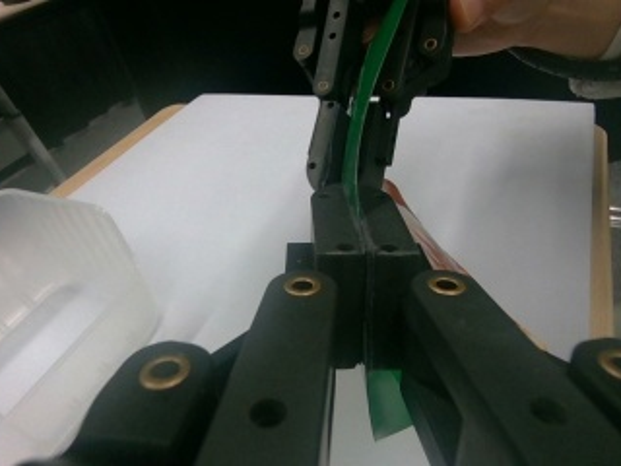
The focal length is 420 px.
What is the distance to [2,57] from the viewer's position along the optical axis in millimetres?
1596

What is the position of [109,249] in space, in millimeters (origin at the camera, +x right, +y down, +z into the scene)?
(-138, 11, 292)

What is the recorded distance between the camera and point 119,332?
27.1 centimetres

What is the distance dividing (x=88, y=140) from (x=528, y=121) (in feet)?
6.40

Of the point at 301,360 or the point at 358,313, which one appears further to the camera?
the point at 358,313

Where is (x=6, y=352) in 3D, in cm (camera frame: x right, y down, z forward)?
(-22.6, 8.9, 31.7)

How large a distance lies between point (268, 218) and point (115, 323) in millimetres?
161

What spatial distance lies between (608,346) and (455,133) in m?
0.40

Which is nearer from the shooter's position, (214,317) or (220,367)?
(220,367)

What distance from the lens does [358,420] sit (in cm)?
23.1

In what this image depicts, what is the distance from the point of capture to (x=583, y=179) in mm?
337

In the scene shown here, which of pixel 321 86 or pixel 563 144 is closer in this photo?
pixel 321 86

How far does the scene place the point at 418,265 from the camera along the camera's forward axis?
0.09 m

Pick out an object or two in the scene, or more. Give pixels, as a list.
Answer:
- packet [389, 402]

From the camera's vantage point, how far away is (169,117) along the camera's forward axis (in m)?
0.61

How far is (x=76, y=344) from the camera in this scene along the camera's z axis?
0.798 ft

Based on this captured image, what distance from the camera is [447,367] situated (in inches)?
2.45

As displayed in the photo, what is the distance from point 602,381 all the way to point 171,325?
29.4 cm
